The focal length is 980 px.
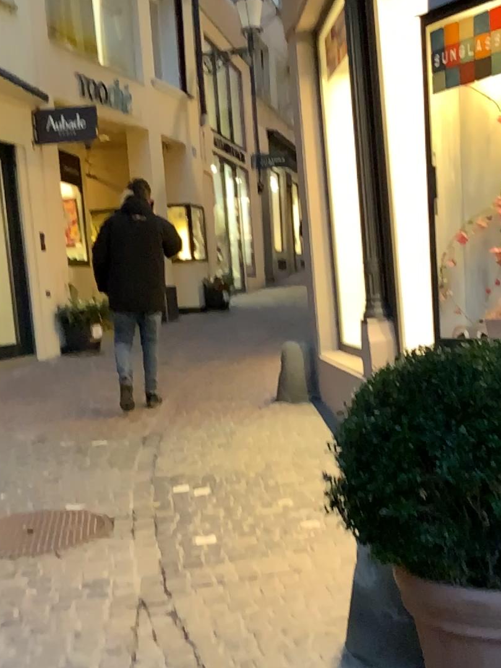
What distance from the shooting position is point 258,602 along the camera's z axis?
344 cm

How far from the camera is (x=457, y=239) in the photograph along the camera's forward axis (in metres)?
3.04

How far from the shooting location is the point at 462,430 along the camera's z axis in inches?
78.8

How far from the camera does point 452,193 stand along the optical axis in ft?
9.94

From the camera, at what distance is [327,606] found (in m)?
3.33

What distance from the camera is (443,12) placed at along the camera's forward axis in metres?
2.84

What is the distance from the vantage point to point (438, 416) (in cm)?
204

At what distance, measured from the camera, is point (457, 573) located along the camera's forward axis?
2178mm
